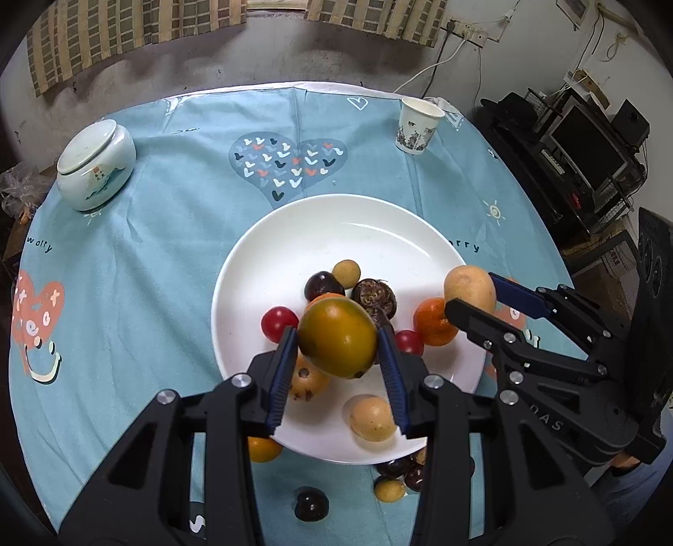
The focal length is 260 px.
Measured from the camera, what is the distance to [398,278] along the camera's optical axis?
0.868 ft

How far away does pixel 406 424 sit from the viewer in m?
0.065

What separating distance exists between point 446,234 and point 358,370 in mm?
259

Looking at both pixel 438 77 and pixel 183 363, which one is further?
pixel 438 77

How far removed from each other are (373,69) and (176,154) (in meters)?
0.886

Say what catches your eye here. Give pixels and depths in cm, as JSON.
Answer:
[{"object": "white plate", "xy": [336, 227], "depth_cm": 26.9}, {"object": "green-orange fruit", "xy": [336, 339], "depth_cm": 10.8}]

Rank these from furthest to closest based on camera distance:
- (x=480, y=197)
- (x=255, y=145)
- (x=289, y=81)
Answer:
1. (x=289, y=81)
2. (x=480, y=197)
3. (x=255, y=145)

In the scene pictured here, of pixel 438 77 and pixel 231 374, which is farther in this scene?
pixel 438 77

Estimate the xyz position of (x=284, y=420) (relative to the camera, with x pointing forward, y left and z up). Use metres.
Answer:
(0.173, 0.040, -0.120)

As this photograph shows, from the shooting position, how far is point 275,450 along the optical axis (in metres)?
0.155

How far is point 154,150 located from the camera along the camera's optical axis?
0.960 ft

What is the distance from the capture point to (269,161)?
0.321 metres

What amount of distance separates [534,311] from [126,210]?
1.402 feet

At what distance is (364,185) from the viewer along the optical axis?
32.9cm

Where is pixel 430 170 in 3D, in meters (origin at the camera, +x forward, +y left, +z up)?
(0.372, -0.150, 0.154)

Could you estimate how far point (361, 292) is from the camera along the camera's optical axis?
0.742 ft

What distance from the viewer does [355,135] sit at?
1.225ft

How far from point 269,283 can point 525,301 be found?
0.696 ft
